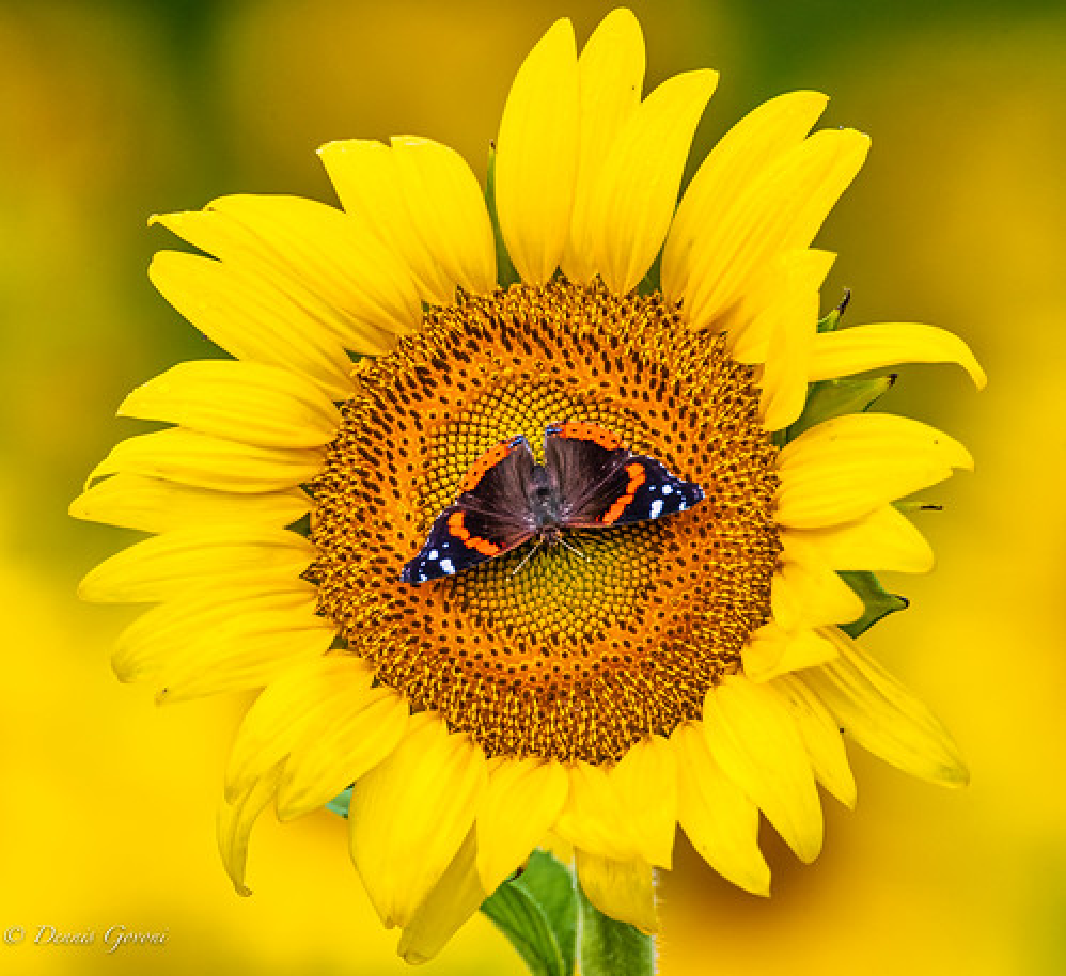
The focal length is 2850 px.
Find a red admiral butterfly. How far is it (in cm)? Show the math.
Pixel: (547, 498)
Opposite edges: (400, 573), (661, 464)
Span in the image = sqrt((661 - 400)^2 + (573 - 464)^2) = 283 px
True span: about 5.4 cm
Depth = focal length * true span / span in the image = 2850 * 5.4 / 283 = 54.4 cm
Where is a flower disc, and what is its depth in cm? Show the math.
Pixel: (584, 592)
Opposite edges: (537, 289), (567, 759)
Span in the image = sqrt((567 - 537)^2 + (759 - 289)^2) = 471 px
True span: about 9.3 cm
Depth = focal length * true span / span in the image = 2850 * 9.3 / 471 = 56.3 cm
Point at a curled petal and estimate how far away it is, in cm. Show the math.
Pixel: (539, 156)
Opposite edges: (528, 282), (556, 22)
Span in the image = sqrt((556 - 528)^2 + (282 - 22)^2) = 262 px
True span: about 5.2 cm
Depth = focal length * true span / span in the image = 2850 * 5.2 / 262 = 56.6 cm
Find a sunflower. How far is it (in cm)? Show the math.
Pixel: (535, 624)
Opposite edges: (374, 900), (708, 73)
Span in the image = sqrt((708 - 374)^2 + (900 - 73)^2) = 892 px
True span: about 17.5 cm
Depth = focal length * true span / span in the image = 2850 * 17.5 / 892 = 55.9 cm
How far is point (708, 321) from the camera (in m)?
0.56
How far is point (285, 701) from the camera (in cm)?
55.4
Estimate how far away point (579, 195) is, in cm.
56.7
